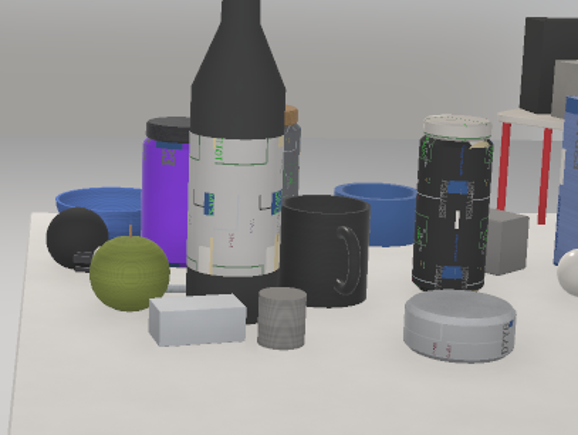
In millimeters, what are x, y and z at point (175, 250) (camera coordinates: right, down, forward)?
(-104, 31, 1204)

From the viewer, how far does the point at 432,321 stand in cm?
97.7

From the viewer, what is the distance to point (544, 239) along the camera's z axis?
1.383 m

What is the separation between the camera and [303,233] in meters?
1.096

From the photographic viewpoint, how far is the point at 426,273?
1.154 metres

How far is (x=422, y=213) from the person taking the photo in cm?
115.0

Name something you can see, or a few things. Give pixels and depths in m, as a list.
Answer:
- bottle [236, 147]: 1.017 m
- mug [325, 249]: 1.094 m

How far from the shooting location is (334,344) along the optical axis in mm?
1011

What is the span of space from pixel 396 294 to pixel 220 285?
0.186 metres

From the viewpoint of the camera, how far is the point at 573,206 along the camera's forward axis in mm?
1242

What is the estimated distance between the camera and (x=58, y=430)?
823 mm

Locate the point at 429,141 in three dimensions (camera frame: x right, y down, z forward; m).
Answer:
(0.122, -0.066, 1.135)
